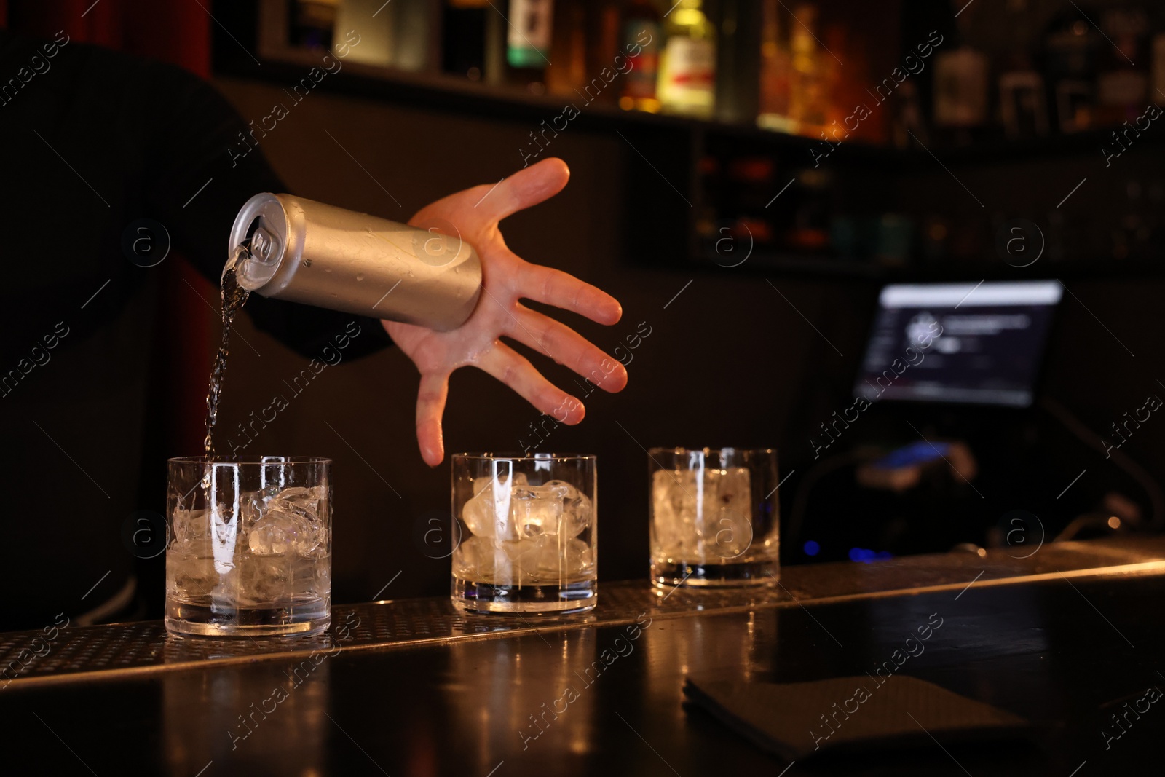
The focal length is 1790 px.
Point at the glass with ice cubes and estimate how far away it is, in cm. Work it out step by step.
Pixel: (250, 547)
Edge pixels: (231, 635), (268, 456)
Size in pixels = √((268 − 231)² + (635 − 456)²) = 183 px
Actual size ≈ 10.1 cm
Distance = focal length × actual size / size in pixels = 1790 × 10.1 / 183 = 98.8 cm
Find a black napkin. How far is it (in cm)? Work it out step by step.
Pixel: (852, 714)
Edge pixels: (689, 698), (1029, 724)
Size in pixels = √((1029 − 689)² + (724 − 698)²) = 341 px
Actual size ≈ 16.5 cm
Distance = focal length × actual size / size in pixels = 1790 × 16.5 / 341 = 86.6 cm
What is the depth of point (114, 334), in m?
1.399
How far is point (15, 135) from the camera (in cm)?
138.8
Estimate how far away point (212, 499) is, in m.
0.983
